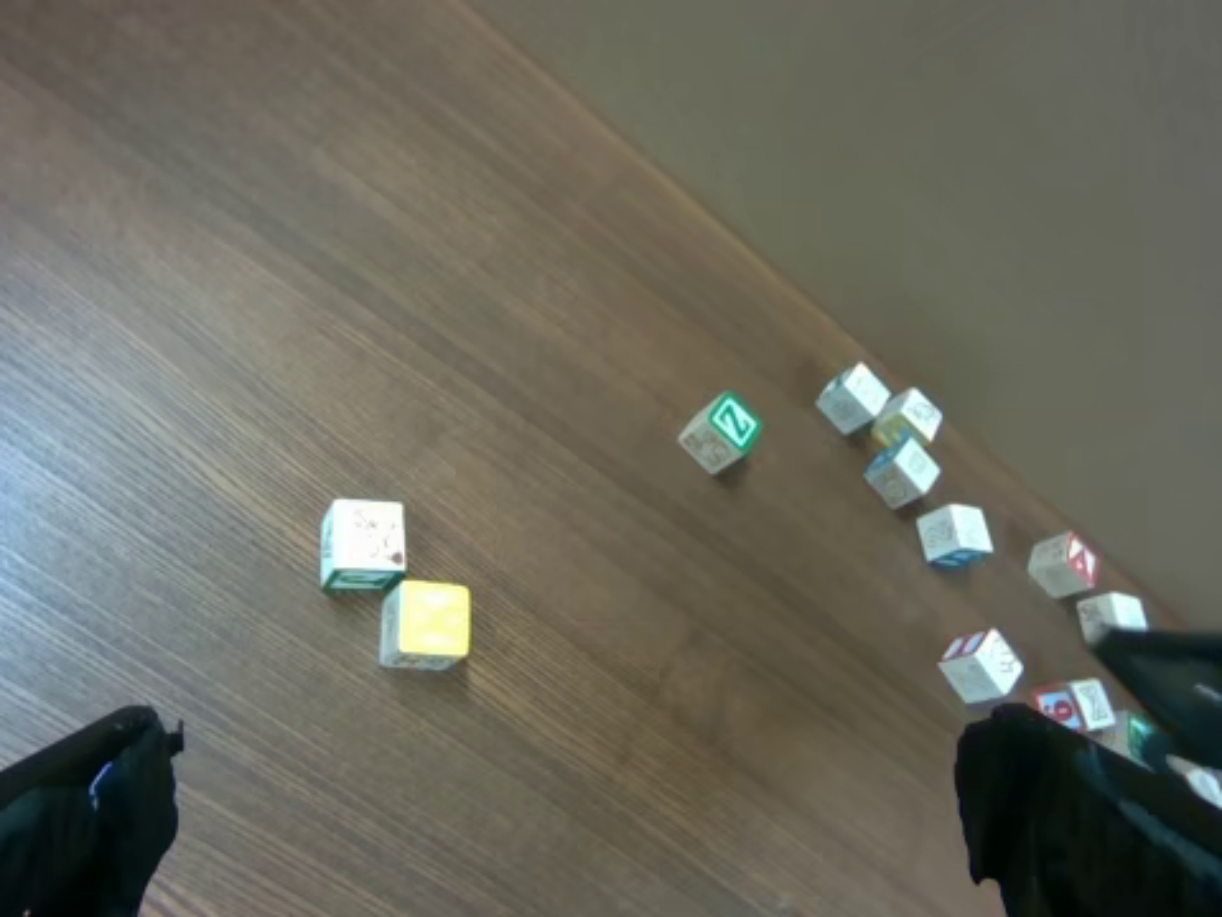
<question>If the cream cube at pixel x=981, y=666 slides left in the image, does the sideways gap between it and the yellow-faced cube at pixel x=428, y=607 get smaller?
(a) yes
(b) no</question>
<answer>a</answer>
<question>Which side should I shove the cream cube at pixel x=981, y=666 from, right or left, so it slides out of the frame across the more distant side edge?
(a) right
(b) left</question>
<answer>a</answer>
